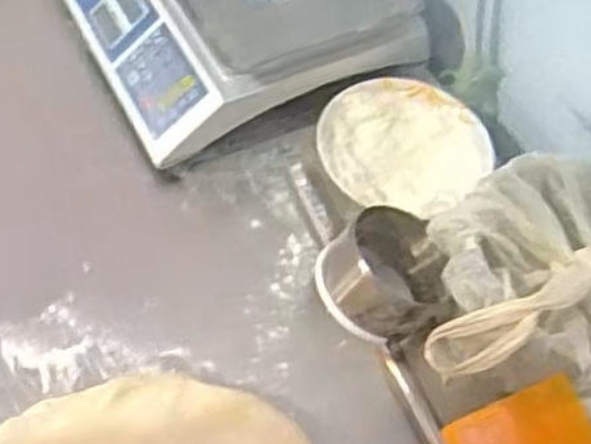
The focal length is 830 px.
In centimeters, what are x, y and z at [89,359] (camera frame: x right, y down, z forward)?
(-18.5, 12.3, 74.6)

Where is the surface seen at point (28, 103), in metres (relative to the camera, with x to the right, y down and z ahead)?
(-0.298, -0.132, 0.897)

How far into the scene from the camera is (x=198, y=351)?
29.97 inches

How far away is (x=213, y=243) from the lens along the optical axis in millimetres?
829

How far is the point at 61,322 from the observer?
29.97 inches

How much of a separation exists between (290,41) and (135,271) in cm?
27.2

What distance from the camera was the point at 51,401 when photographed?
2.215 feet

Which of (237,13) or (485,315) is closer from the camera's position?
(485,315)

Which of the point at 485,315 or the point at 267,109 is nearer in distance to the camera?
the point at 485,315

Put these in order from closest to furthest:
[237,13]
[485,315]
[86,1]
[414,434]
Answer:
[485,315], [414,434], [237,13], [86,1]

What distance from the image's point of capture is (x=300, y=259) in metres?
0.82

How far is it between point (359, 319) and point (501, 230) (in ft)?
0.48

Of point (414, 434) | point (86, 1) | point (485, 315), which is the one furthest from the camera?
point (86, 1)

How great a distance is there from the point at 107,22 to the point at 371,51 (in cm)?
29.3

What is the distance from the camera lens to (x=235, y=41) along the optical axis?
0.81 m

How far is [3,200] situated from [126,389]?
27.2cm

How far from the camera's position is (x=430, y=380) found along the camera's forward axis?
2.651 ft

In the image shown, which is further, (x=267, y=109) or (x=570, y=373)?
(x=267, y=109)

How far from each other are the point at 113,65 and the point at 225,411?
40.1 cm

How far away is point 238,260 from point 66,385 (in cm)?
20.2

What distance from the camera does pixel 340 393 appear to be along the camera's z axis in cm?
76.3

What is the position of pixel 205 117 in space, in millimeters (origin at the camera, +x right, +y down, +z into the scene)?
(-90, -104, 819)

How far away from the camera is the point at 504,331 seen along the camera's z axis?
679 millimetres
